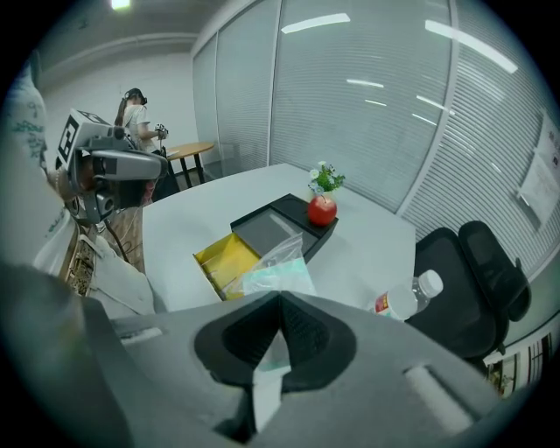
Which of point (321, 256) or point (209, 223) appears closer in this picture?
point (321, 256)

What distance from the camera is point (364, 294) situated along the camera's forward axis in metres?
0.295

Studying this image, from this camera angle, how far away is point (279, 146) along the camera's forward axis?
1.021 m

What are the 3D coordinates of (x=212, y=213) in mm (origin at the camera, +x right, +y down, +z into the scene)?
(-266, -46, 480)

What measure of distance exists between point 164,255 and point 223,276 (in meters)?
0.215

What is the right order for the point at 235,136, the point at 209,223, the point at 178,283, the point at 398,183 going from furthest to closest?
the point at 235,136
the point at 398,183
the point at 209,223
the point at 178,283

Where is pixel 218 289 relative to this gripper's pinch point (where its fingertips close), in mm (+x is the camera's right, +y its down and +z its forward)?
(-141, 98, 173)

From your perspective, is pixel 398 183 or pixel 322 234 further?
pixel 398 183

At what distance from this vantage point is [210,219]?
458mm

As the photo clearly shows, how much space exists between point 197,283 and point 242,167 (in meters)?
1.570

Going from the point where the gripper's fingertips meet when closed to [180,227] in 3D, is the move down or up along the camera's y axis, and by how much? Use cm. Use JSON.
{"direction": "up", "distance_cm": 4.8}

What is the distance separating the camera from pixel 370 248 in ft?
1.372

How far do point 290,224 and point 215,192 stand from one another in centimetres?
44.2

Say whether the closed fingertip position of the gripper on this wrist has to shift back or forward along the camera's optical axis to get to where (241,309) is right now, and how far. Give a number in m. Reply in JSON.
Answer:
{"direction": "back", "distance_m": 0.037}

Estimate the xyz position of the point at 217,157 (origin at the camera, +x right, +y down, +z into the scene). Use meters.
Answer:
(-1.045, -1.136, 1.925)

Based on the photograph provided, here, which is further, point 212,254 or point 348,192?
point 348,192

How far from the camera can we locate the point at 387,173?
0.583 m

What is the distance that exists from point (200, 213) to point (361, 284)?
0.604 metres

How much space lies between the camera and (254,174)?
792mm

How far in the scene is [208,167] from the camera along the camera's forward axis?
238.4 cm

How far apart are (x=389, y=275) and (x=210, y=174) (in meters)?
3.081

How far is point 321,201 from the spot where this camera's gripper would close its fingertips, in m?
0.281

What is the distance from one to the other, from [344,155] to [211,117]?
204.7cm

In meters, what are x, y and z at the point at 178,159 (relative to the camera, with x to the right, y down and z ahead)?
(-2.132, -1.386, 2.203)

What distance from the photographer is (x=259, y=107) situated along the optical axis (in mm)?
941

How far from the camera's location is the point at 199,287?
0.277 m

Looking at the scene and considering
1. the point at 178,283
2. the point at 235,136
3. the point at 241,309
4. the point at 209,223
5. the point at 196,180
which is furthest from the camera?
the point at 196,180
